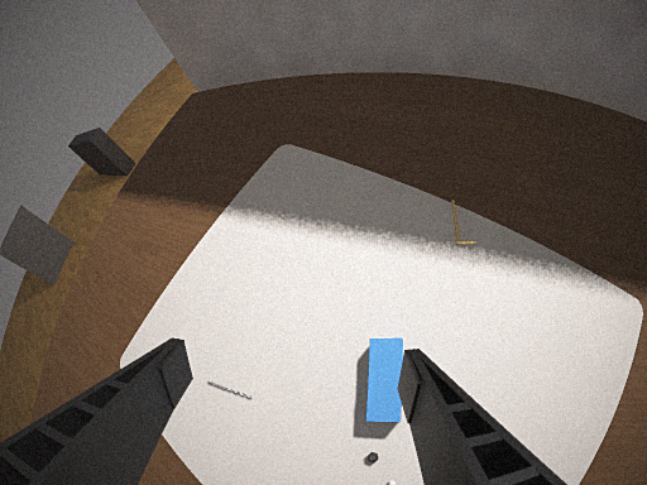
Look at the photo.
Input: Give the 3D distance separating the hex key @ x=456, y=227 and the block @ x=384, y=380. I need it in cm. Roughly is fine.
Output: About 18 cm apart.
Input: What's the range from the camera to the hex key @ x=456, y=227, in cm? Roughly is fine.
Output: The depth is 30 cm.
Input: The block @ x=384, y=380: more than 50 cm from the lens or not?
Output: Nope.
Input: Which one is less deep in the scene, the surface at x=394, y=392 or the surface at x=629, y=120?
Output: I'd say the surface at x=394, y=392.
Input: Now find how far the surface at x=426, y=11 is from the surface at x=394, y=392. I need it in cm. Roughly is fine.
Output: They're about 53 cm apart.
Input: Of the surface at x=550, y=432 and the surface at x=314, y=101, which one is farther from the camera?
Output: It would be the surface at x=314, y=101.
